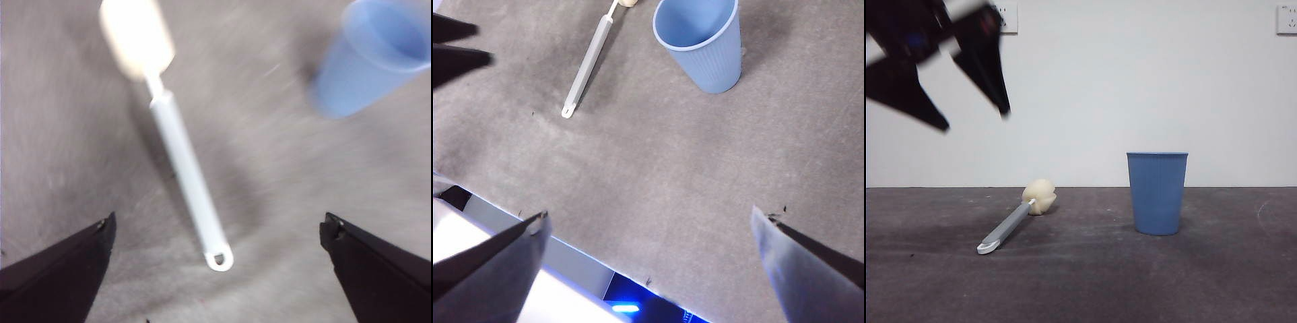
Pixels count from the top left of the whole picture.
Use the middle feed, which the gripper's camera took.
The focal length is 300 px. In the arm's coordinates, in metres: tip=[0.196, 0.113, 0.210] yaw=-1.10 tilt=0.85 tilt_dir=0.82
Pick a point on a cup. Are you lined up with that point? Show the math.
Cup: pixel (702, 46)
Where the gripper would land if lowered vertically: (726, 262)
Gap right in the image: about 0.013 m, ignoring height (the point only appears left of the landing spot because of the viewpoint)
Gap up in the image: about 0.172 m
Image right, in the arm's axes = (cos(yaw), sin(yaw)) = (cos(-1.10), sin(-1.10)) = (0.454, -0.891)
Image up, in the arm's axes = (-sin(yaw), cos(yaw)) = (0.891, 0.454)
Move = gap right * image right + gap up * image up = 0.013 * (0.454, -0.891) + 0.172 * (0.891, 0.454) = (0.159, 0.067) m
New position = tip + move = (0.196, 0.113) + (0.159, 0.067) = (0.355, 0.180) m
Length of the move = sqrt(0.159^2 + 0.067^2) = 0.173 m
Lined up (within 0.02 m)? 0.173 >= 0.02, so no
